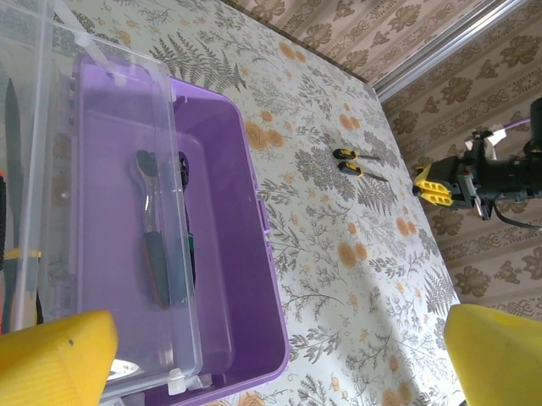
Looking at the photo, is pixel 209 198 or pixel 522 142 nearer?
pixel 209 198

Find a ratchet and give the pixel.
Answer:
(151, 224)

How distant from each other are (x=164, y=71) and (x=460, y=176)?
388 mm

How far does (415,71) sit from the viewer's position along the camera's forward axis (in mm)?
837

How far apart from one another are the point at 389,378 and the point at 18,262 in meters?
0.453

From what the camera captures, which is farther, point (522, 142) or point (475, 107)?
point (475, 107)

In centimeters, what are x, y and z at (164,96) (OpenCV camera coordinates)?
(-8.4, -8.2, 25.3)

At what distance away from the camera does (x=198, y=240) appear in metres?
0.331

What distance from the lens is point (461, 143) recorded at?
0.755 metres

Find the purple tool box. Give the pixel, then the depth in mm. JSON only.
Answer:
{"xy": [254, 220], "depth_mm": 303}

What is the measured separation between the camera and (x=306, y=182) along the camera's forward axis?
49.7 cm

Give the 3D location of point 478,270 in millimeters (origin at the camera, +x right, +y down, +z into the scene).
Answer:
(441, 144, 707)

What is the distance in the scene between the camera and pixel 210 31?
19.47 inches

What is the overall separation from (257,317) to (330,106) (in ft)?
1.599

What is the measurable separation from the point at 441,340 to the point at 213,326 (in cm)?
45.3

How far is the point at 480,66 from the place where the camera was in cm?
73.8

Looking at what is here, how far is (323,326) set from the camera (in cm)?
39.8

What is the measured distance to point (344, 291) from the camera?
451mm

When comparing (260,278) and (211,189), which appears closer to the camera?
(260,278)
